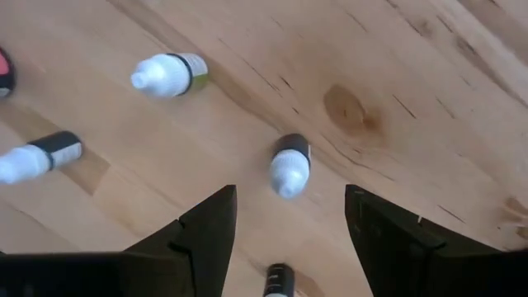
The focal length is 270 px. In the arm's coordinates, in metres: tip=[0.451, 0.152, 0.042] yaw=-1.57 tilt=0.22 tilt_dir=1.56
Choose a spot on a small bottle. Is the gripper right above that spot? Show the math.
Small bottle: pixel (50, 152)
Going straight down, the gripper lands at: (293, 194)
Gap right in the picture ≈ -0.135 m
Gap up in the picture ≈ 0.003 m
Picture right, in the arm's axes = (cos(yaw), sin(yaw)) = (cos(-1.57), sin(-1.57)) = (0.001, -1.000)
Picture up, in the arm's axes = (-sin(yaw), cos(yaw)) = (1.000, 0.001)
Move = gap right * picture right + gap up * picture up = -0.135 * (0.001, -1.000) + 0.003 * (1.000, 0.001) = (0.003, 0.135) m
New position = tip + move = (0.451, 0.152) + (0.003, 0.135) = (0.454, 0.287) m
Distance to move = sqrt(0.003^2 + 0.135^2) = 0.135 m
Lined up (within 0.02 m)? 0.135 >= 0.02, so no
